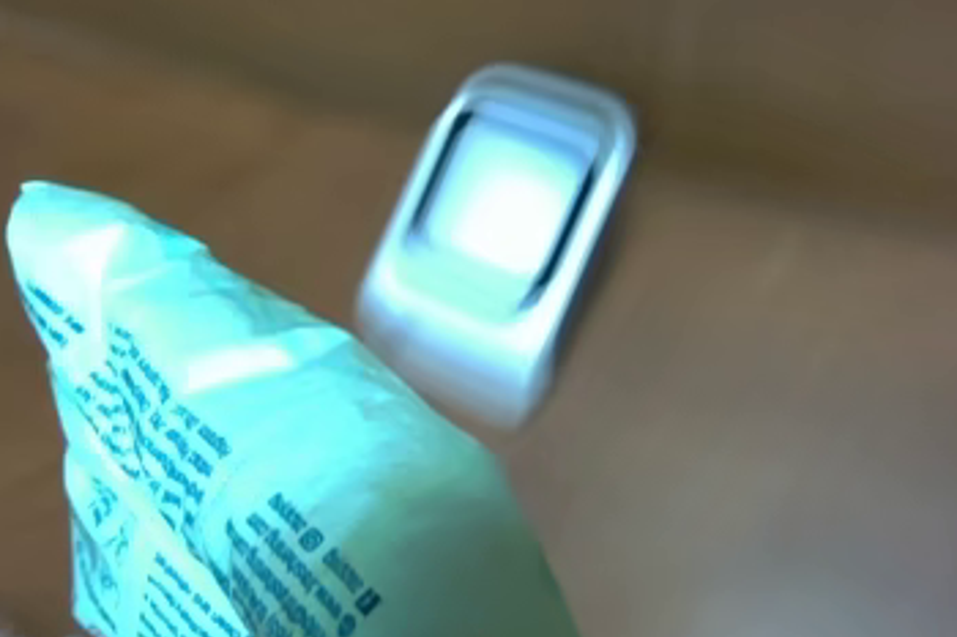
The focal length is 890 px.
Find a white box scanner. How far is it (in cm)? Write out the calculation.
Location: (526, 157)
Edges: (400, 201), (584, 270)
Apparent size = √((584 − 400)² + (270 − 201)²) = 197 px
Physical size ≈ 9.0 cm
Depth = focal length × physical size / apparent size = 890 × 9.0 / 197 = 40.7 cm
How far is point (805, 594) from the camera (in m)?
0.366
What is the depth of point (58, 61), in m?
0.602
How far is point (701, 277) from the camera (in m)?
0.433
